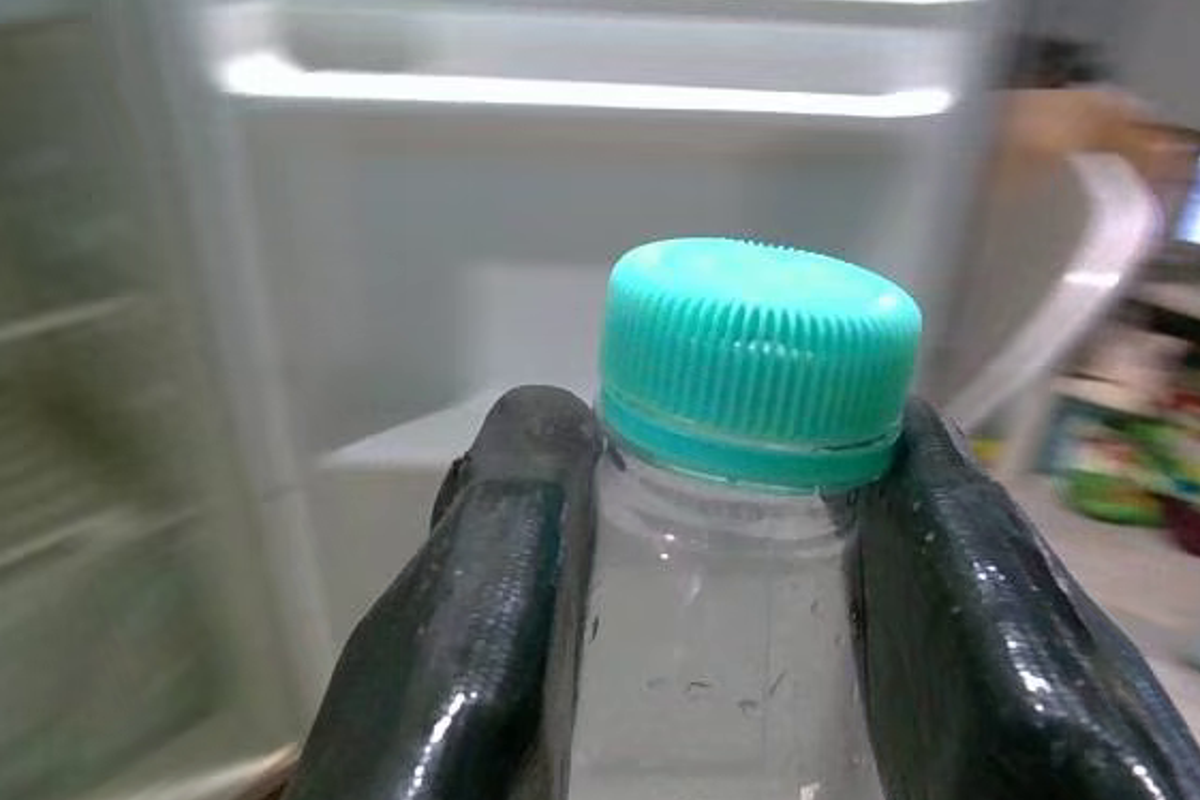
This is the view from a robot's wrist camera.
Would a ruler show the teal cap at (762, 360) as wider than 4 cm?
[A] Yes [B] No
[B]
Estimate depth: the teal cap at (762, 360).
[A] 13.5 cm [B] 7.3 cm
[B]
